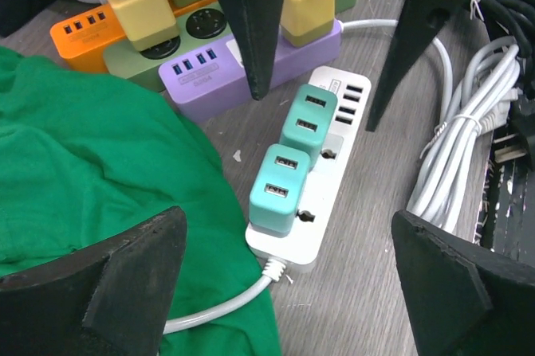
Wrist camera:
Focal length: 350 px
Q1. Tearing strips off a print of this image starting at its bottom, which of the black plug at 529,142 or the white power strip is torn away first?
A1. The white power strip

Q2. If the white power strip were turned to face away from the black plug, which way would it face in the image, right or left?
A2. Left

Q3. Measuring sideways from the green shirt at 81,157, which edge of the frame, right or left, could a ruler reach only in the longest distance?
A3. Right

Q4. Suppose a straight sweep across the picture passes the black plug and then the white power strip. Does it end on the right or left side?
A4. Left

